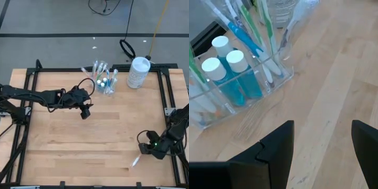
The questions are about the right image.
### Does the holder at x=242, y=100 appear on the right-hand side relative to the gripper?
No.

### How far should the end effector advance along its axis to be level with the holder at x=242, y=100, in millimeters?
Around 153 millimeters.

